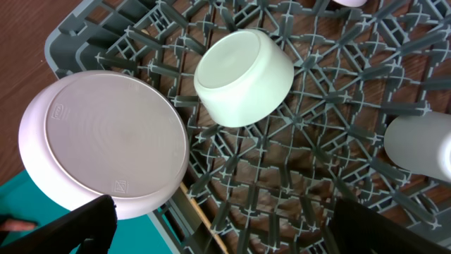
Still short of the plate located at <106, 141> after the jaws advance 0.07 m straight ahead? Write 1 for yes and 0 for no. 1
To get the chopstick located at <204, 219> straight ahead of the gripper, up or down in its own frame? Down.
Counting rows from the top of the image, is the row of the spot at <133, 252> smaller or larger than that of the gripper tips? Larger.
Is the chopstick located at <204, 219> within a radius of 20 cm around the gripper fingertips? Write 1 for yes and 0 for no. 0
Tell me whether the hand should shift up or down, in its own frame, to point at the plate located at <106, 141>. Down.
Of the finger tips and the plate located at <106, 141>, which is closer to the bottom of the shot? The finger tips.
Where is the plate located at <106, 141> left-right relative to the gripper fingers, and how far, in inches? Left by 4.8 in.
